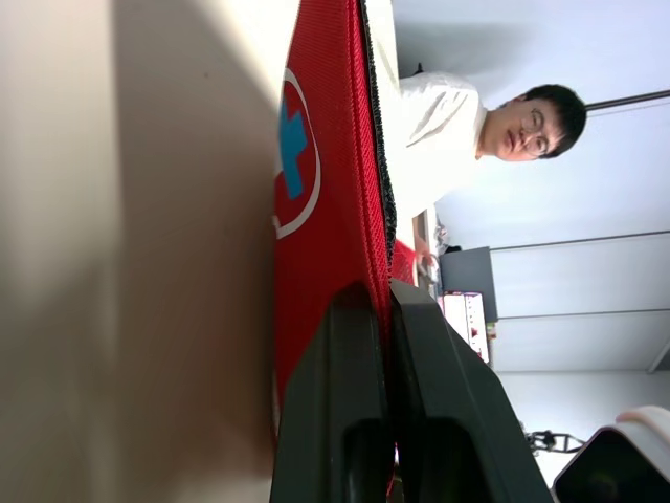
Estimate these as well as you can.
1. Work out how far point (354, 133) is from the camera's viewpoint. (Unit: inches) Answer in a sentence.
The range from the camera to point (354, 133) is 3.1 inches.
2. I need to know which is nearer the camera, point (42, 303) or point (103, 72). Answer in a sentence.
Weighing point (42, 303) against point (103, 72) for camera distance, the nearer is point (42, 303).
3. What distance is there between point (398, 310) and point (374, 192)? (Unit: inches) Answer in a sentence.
Between point (398, 310) and point (374, 192), the distance is 0.9 inches.
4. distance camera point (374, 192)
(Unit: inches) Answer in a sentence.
Measured from the camera, point (374, 192) is 3.1 inches away.
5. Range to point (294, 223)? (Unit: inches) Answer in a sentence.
From where the picture was taken, point (294, 223) is about 5.2 inches away.
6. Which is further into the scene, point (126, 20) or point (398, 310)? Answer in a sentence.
Of point (126, 20) and point (398, 310), the one sitting further away is point (126, 20).
